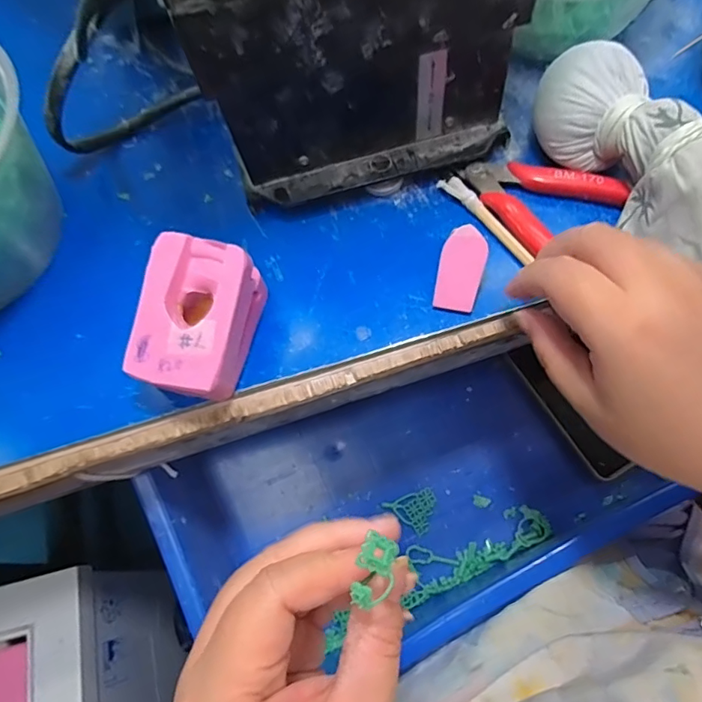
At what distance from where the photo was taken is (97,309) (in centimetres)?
29.1

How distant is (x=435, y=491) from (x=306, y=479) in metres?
0.100

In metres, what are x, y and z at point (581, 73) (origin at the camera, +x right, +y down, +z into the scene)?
(0.121, -0.144, 0.260)

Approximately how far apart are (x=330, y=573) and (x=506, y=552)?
9.57 inches

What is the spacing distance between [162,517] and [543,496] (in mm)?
270

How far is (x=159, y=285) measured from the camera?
0.242m

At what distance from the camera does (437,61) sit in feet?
0.830

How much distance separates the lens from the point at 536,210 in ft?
0.936

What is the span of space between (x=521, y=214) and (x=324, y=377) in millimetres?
139

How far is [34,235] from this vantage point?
286 millimetres

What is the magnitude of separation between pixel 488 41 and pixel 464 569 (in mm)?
330

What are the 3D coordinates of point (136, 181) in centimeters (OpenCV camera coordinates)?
(-13.0, -10.3, 32.6)

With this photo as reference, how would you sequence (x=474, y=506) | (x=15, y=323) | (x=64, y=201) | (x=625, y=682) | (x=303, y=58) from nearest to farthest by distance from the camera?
(x=625, y=682) → (x=303, y=58) → (x=15, y=323) → (x=64, y=201) → (x=474, y=506)

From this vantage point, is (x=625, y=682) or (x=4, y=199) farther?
(x=4, y=199)

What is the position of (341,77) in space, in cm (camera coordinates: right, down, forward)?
(-0.3, -13.0, 24.8)

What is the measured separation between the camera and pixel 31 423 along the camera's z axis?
0.866ft

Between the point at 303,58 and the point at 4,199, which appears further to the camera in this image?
the point at 4,199

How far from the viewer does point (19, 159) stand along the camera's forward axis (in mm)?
267

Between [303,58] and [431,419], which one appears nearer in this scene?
[303,58]

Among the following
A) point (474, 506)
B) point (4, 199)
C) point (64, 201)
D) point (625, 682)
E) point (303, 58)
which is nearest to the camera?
point (625, 682)

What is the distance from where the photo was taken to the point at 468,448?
376 millimetres

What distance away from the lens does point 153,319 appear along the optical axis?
0.240m

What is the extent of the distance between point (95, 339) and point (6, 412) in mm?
56
